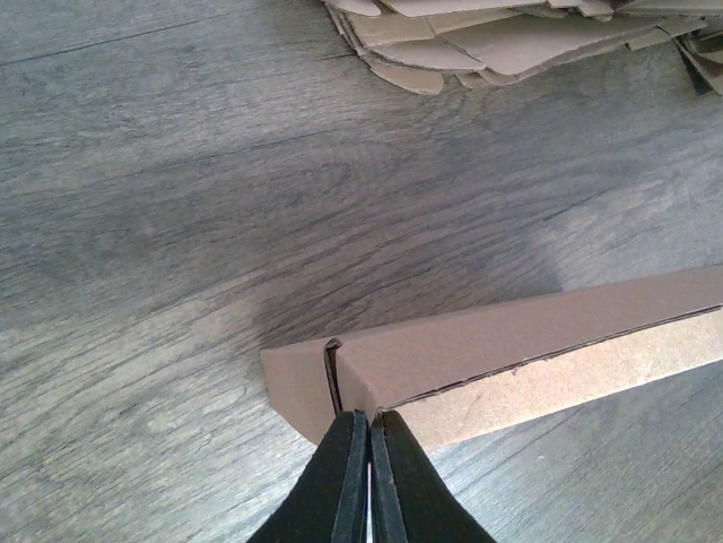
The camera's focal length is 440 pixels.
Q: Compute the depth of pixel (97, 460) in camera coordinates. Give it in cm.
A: About 19.7cm
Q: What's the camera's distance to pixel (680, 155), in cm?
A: About 36.1cm
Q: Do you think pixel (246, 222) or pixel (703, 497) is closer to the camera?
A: Pixel (246, 222)
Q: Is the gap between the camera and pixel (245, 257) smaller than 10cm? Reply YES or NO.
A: NO
